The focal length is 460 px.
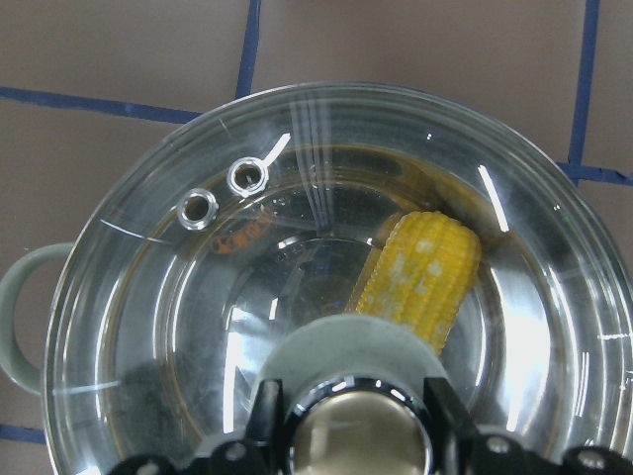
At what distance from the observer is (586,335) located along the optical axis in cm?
20.0

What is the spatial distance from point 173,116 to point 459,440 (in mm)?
283

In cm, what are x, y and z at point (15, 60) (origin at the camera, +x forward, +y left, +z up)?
(32.3, 21.4, 12.5)

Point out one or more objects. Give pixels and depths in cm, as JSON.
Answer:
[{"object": "corn", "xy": [421, 271], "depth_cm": 23.1}]

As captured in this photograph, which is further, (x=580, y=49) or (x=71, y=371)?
(x=580, y=49)

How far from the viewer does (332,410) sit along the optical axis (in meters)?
0.14

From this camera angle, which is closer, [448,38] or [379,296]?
[379,296]

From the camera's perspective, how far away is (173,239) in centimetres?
21.5

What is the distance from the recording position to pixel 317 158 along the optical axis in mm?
217

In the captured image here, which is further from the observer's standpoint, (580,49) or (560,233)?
(580,49)

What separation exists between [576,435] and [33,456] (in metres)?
0.34

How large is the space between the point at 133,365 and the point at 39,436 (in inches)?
6.79

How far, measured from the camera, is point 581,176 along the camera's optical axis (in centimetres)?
32.5

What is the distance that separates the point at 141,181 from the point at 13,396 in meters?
0.23

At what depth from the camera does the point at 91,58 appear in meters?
0.32

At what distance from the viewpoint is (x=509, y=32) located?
0.33 meters

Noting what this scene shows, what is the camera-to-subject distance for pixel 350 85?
0.20 meters

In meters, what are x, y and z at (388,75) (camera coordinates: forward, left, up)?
(0.325, -0.049, 0.114)
